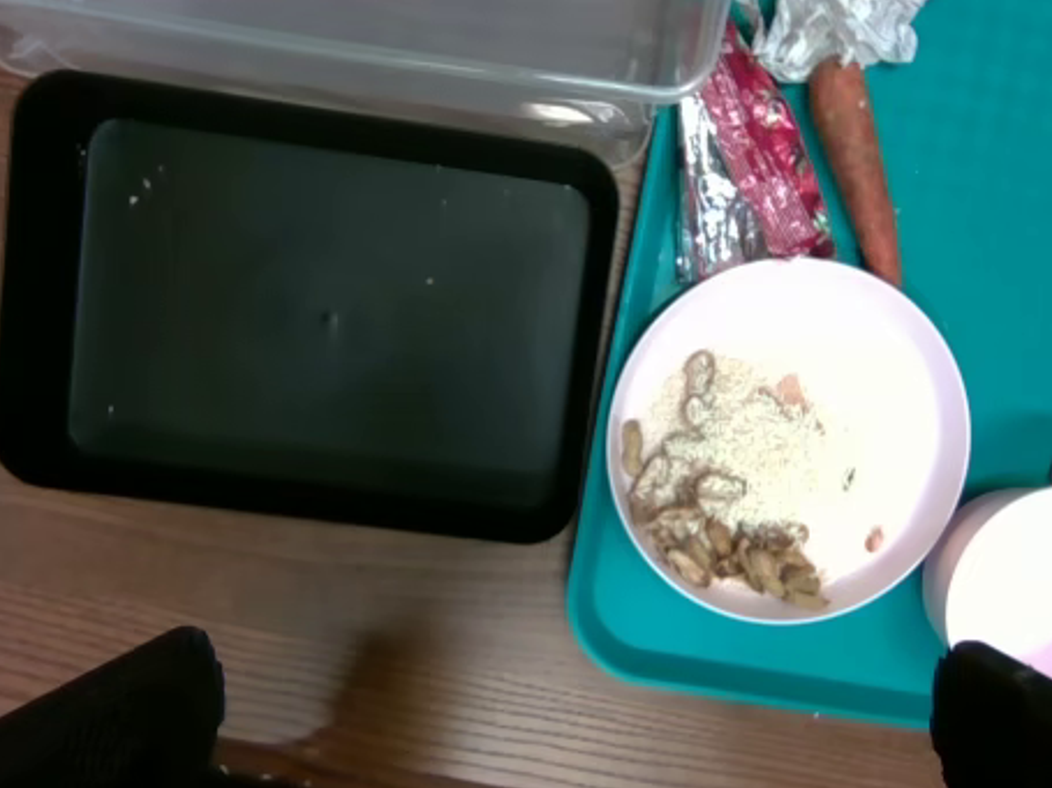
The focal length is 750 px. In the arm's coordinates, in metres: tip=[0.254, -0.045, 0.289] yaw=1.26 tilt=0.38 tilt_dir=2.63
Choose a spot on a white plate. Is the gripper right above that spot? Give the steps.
White plate: pixel (805, 315)
Going straight down, the gripper lands at: (531, 424)
Offset right in the image ≈ 0.139 m
Offset up in the image ≈ 0.058 m
Image right, in the arm's axes = (cos(yaw), sin(yaw)) = (cos(1.26), sin(1.26)) = (0.306, 0.952)
Image up, in the arm's axes = (-sin(yaw), cos(yaw)) = (-0.952, 0.306)
Move = offset right · image right + offset up · image up = 0.139 · (0.306, 0.952) + 0.058 · (-0.952, 0.306) = (-0.013, 0.150) m
Target = tip + move = (0.254, -0.045) + (-0.013, 0.150) = (0.241, 0.105) m
Distance to move = √((-0.013)² + 0.150²) = 0.151 m
Lined up (within 0.02 m)? 0.151 ≥ 0.02, so no
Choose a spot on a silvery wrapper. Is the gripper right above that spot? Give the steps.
Silvery wrapper: pixel (847, 24)
Going straight down, the gripper lands at: (531, 424)
Offset right in the image ≈ 0.146 m
Offset up in the image ≈ 0.193 m
Image right, in the arm's axes = (cos(yaw), sin(yaw)) = (cos(1.26), sin(1.26)) = (0.306, 0.952)
Image up, in the arm's axes = (-sin(yaw), cos(yaw)) = (-0.952, 0.306)
Move = offset right · image right + offset up · image up = 0.146 · (0.306, 0.952) + 0.193 · (-0.952, 0.306) = (-0.139, 0.198) m
Target = tip + move = (0.254, -0.045) + (-0.139, 0.198) = (0.115, 0.153) m
Distance to move = √((-0.139)² + 0.198²) = 0.242 m
Lined up (within 0.02 m)? 0.242 ≥ 0.02, so no
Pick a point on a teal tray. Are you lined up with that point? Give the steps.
Teal tray: pixel (1027, 116)
Going straight down, the gripper lands at: (531, 424)
Offset right in the image ≈ 0.257 m
Offset up in the image ≈ 0.164 m
Image right, in the arm's axes = (cos(yaw), sin(yaw)) = (cos(1.26), sin(1.26)) = (0.306, 0.952)
Image up, in the arm's axes = (-sin(yaw), cos(yaw)) = (-0.952, 0.306)
Move = offset right · image right + offset up · image up = 0.257 · (0.306, 0.952) + 0.164 · (-0.952, 0.306) = (-0.077, 0.295) m
Target = tip + move = (0.254, -0.045) + (-0.077, 0.295) = (0.177, 0.250) m
Distance to move = √((-0.077)² + 0.295²) = 0.305 m
Lined up (within 0.02 m)? 0.305 ≥ 0.02, so no
